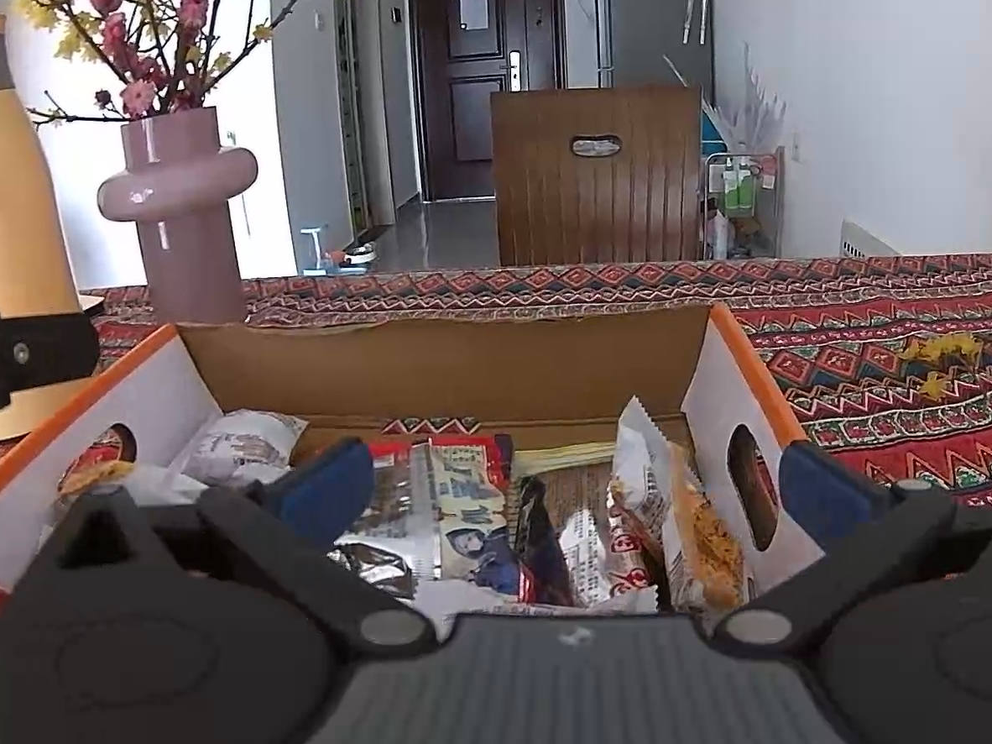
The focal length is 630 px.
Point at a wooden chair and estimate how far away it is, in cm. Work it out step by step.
Position in the image: (598, 175)
Edges: (494, 178), (701, 172)
Apparent size = sqrt((701 - 494)^2 + (178 - 172)^2) = 207 px
Physical size: about 38.1 cm
Depth = focal length * physical size / apparent size = 630 * 38.1 / 207 = 116.0 cm
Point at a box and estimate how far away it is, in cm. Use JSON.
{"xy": [443, 355], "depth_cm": 33.1}
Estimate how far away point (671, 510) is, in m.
0.209
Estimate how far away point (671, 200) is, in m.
1.134
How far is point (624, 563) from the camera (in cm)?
20.2
